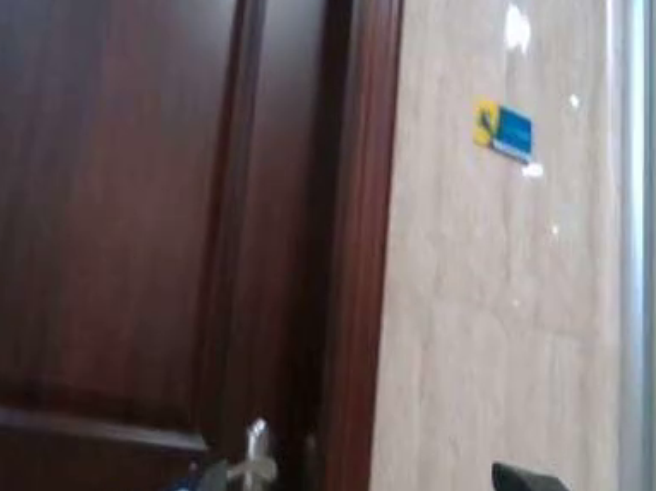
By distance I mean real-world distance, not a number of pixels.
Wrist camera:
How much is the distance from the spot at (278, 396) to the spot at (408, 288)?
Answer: Around 22.7 cm.
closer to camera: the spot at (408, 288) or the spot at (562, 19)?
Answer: The spot at (408, 288).
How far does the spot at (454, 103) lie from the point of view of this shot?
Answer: Around 91.3 cm.
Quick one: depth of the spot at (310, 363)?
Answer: Around 81.3 cm.
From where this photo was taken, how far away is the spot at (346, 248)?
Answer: Around 79.3 cm.
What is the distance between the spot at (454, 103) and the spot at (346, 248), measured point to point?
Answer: Around 27.6 cm.
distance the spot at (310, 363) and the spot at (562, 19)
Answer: Around 66.2 cm.
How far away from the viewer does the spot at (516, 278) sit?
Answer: Around 90.7 cm.
